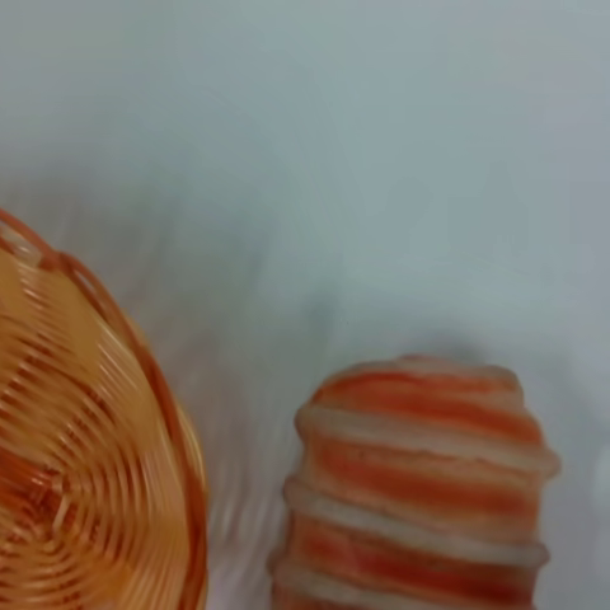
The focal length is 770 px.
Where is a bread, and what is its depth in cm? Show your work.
Pixel: (420, 497)
Edge pixels: (286, 483), (544, 483)
Size in the image = 544 - 286 = 258 px
Actual size ≈ 6.0 cm
Distance = focal length * actual size / size in the image = 770 * 6.0 / 258 = 17.9 cm
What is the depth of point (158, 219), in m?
0.236
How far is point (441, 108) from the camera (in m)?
0.222
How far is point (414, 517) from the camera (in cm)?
17.3
